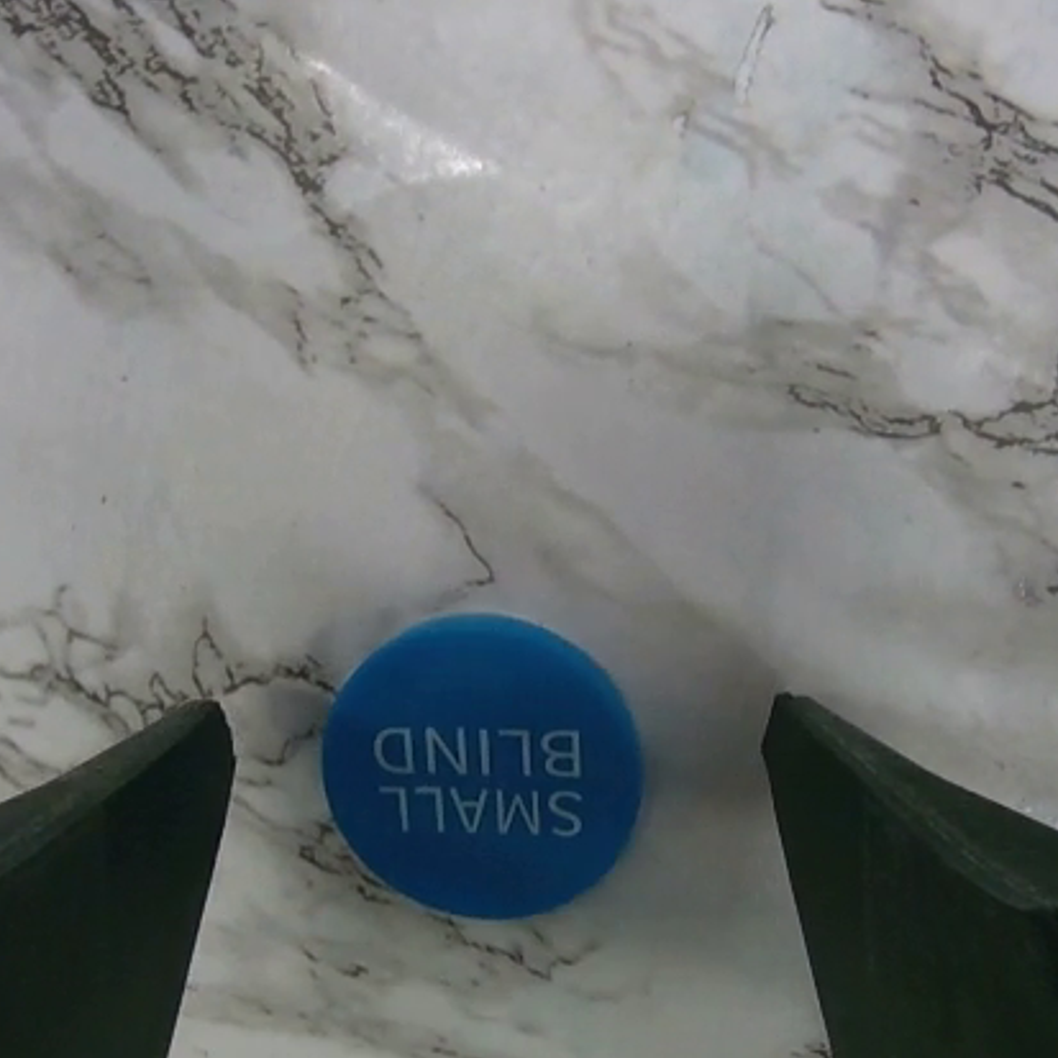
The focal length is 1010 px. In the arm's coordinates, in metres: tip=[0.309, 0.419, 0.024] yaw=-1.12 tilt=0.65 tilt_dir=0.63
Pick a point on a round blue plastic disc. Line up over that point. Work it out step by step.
Round blue plastic disc: at (477, 741)
Going straight down, the gripper lands at: (500, 720)
Gap right in the picture ≈ -0.003 m
Gap up in the picture ≈ -0.003 m
Picture right, in the arm's axes = (cos(yaw), sin(yaw)) = (cos(-1.12), sin(-1.12)) = (0.436, -0.900)
Picture up, in the arm's axes = (-sin(yaw), cos(yaw)) = (0.900, 0.436)
Move = gap right · picture right + gap up · picture up = -0.003 · (0.436, -0.900) + (-0.003) · (0.900, 0.436) = (-0.004, 0.001) m
New position = tip + move = (0.309, 0.419) + (-0.004, 0.001) = (0.305, 0.420) m
Length of the move = √((-0.004)² + 0.001²) = 0.004 m
Lined up already (within 0.02 m)? 0.004 < 0.02, so yes
